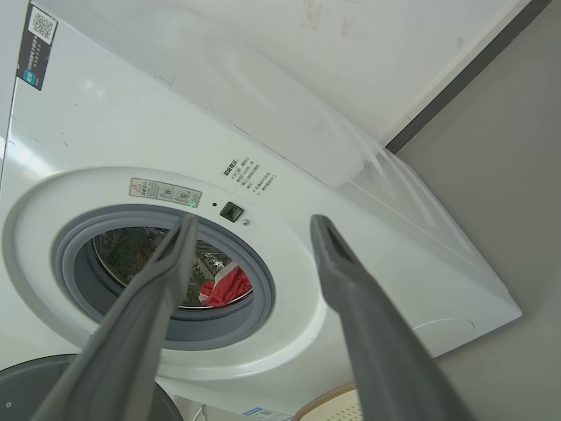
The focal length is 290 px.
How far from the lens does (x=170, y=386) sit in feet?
2.003

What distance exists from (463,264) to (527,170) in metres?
0.308

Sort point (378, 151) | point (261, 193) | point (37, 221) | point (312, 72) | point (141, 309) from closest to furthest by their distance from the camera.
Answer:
point (141, 309) → point (261, 193) → point (37, 221) → point (378, 151) → point (312, 72)

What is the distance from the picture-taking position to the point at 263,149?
280 mm

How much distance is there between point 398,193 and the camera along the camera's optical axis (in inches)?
20.22

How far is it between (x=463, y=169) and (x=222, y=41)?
0.615m

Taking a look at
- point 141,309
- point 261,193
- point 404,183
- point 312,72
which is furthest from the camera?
point 312,72

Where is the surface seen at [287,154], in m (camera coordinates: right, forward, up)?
(0.006, 0.302, 0.059)

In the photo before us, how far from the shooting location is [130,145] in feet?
0.887

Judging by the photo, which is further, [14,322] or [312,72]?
[312,72]

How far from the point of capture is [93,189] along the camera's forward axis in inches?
12.61

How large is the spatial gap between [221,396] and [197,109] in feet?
2.106

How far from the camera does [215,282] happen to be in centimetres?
60.3

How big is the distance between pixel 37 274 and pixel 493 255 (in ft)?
2.632

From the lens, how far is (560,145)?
55.9 cm

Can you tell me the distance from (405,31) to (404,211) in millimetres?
576

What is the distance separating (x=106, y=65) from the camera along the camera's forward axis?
226 millimetres

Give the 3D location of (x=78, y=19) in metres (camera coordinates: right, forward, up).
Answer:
(-0.169, 0.216, 0.161)

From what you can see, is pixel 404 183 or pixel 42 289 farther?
pixel 404 183

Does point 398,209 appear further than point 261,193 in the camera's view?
Yes

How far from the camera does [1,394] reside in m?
0.397

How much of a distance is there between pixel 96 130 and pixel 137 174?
0.065 m

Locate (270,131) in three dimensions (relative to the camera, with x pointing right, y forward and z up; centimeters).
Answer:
(-1.2, 31.7, 8.8)
